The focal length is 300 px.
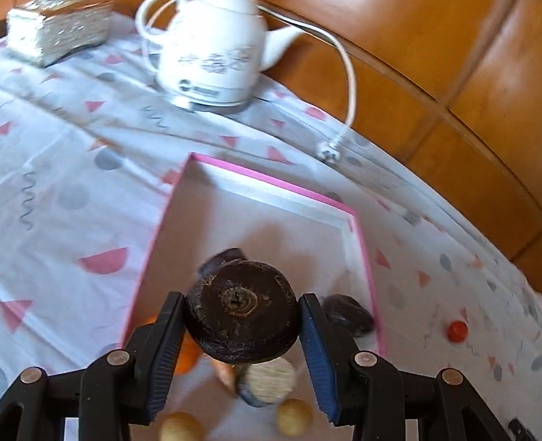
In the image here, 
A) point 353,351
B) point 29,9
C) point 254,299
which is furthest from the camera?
point 29,9

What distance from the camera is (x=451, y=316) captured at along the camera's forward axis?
1.137 ft

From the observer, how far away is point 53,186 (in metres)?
0.215

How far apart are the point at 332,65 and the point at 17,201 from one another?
1.571 feet

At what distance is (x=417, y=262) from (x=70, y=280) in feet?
1.307

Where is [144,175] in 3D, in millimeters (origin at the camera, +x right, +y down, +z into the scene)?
(-120, -43, 268)

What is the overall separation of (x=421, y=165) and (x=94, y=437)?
57.6 cm

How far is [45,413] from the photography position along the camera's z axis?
0.046m

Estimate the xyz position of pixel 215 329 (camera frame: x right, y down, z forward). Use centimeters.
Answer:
(-1.8, 3.6, 9.4)

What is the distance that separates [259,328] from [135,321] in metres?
0.109

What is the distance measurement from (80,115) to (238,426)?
0.351 metres

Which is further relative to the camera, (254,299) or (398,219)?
(398,219)

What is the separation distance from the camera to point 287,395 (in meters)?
0.188

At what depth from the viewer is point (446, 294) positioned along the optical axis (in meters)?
0.370

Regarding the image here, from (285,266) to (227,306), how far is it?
169mm

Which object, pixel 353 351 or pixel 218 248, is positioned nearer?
pixel 353 351

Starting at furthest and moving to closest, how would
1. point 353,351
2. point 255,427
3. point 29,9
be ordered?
point 29,9 > point 255,427 > point 353,351

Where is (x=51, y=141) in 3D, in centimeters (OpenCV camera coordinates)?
(-22.4, -8.3, 24.4)

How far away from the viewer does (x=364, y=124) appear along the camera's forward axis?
495mm

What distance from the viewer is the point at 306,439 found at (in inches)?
6.67

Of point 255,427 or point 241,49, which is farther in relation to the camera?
point 241,49

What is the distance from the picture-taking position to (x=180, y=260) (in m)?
0.224

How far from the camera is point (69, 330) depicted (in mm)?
152
